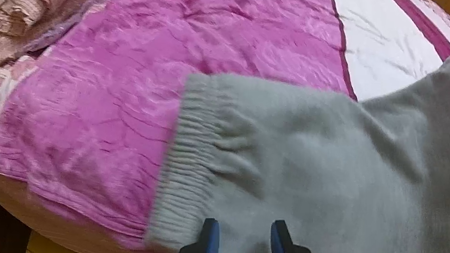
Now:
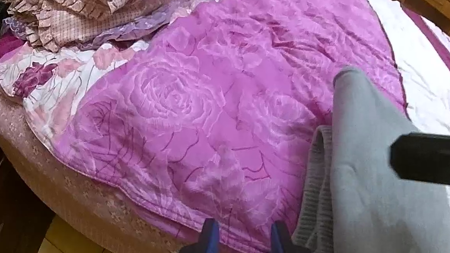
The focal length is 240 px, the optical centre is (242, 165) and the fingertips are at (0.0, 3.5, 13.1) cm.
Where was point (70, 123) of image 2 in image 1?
out of view
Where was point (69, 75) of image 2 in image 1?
out of view
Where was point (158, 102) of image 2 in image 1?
[44, 97]
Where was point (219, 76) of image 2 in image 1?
[111, 60]
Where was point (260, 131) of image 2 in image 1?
[136, 102]
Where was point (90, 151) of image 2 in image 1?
[4, 153]
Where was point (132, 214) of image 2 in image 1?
[40, 203]
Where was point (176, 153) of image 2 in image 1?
[51, 139]
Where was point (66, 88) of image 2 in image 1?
out of view
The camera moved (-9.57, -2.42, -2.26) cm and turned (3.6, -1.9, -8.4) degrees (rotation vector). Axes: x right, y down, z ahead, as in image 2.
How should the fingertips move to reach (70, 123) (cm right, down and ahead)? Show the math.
In image 1: out of view, so can't triangulate
Depth by eye ≈ 18.2 cm
Right of the camera ≈ -16.3 cm
Down from the camera ≈ -4.0 cm
Offset = (right, down, depth) − fingertips = (-16.3, -4.0, 18.2) − (0.0, 3.5, 13.1) = (-16.3, -7.5, 5.1) cm
Between the fingers? no
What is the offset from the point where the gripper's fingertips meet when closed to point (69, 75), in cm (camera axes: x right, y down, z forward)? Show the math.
In image 1: out of view, so can't triangulate
Depth by eye ≈ 20.7 cm
Right of the camera ≈ -19.8 cm
Down from the camera ≈ -10.3 cm
Offset = (right, down, depth) − fingertips = (-19.8, -10.3, 20.7) − (0.0, 3.5, 13.1) = (-19.8, -13.8, 7.6) cm
Between the fingers? no
